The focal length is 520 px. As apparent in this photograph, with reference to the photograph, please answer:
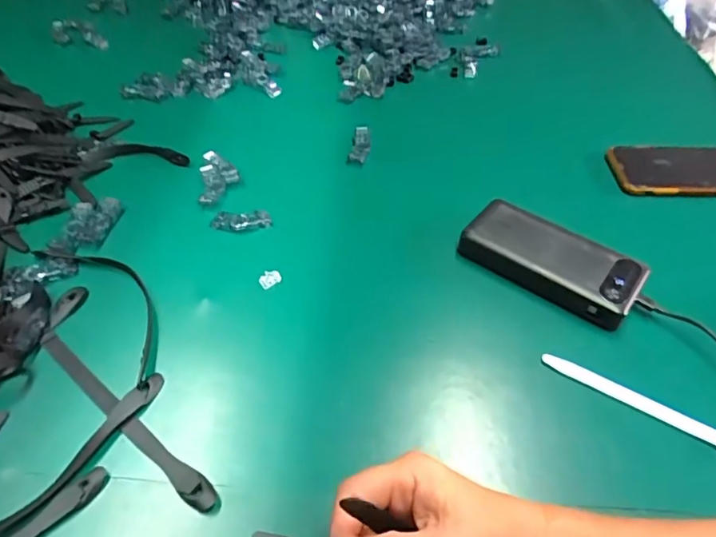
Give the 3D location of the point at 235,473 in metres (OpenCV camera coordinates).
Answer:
(-0.083, 0.140, 0.355)

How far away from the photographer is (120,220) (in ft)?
1.725

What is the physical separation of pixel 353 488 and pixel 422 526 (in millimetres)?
40

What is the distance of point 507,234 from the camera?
47.8 cm

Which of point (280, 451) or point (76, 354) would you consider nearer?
point (280, 451)

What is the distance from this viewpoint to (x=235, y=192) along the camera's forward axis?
559 mm

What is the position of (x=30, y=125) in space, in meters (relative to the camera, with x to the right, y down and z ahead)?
(-0.354, -0.155, 0.572)

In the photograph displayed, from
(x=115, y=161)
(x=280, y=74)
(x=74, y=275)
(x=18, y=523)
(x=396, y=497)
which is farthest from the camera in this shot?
(x=280, y=74)

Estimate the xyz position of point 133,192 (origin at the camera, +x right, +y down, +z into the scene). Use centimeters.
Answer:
(-23.9, -8.1, 55.8)

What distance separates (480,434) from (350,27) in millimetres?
693

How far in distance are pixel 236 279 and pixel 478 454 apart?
261 millimetres

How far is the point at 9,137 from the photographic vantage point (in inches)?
22.28

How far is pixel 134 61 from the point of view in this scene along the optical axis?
974 millimetres

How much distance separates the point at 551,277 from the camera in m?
0.446

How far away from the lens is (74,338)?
1.409 feet

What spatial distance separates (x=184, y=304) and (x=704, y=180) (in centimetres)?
56.5

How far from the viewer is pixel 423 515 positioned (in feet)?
0.875

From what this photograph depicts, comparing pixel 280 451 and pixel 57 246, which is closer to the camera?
pixel 280 451

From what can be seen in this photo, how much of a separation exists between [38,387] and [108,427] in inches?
2.92

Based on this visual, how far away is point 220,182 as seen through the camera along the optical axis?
0.567 metres

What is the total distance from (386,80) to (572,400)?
1.662 feet

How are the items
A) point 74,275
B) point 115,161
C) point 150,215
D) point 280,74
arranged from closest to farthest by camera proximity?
point 74,275
point 150,215
point 115,161
point 280,74

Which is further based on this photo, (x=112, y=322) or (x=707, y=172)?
(x=707, y=172)
